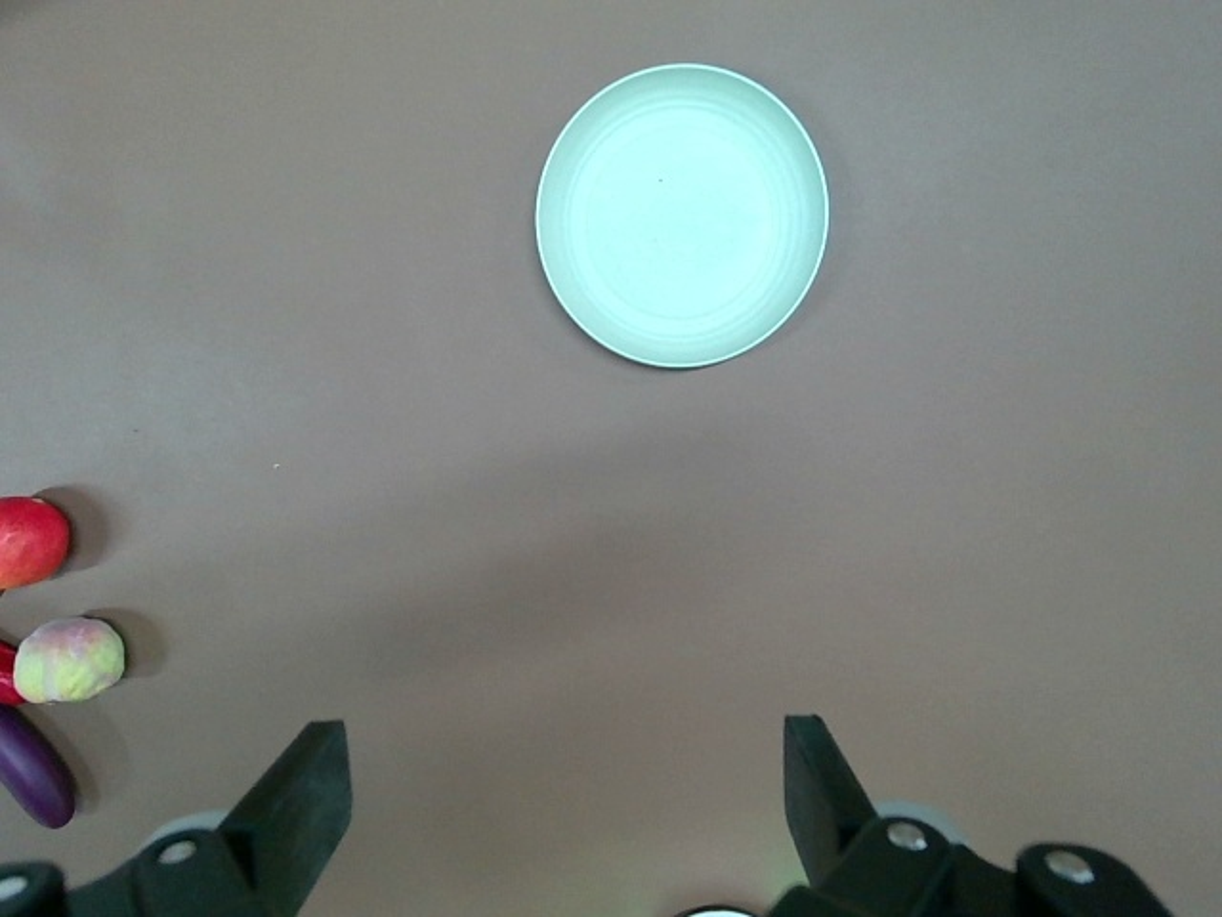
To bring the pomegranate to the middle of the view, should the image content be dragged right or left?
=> Right.
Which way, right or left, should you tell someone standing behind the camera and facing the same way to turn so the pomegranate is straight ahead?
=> Left.
